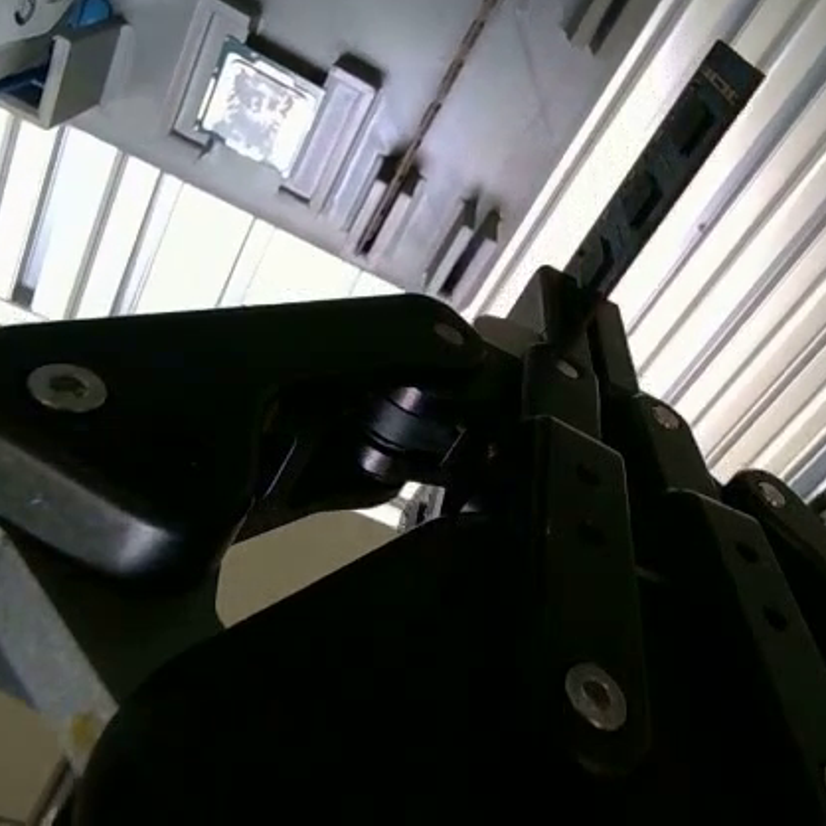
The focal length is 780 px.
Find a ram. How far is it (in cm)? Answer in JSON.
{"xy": [659, 176], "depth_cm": 14.2}
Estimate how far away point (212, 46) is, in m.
0.269
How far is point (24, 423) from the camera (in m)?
0.066
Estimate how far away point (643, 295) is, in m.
0.342
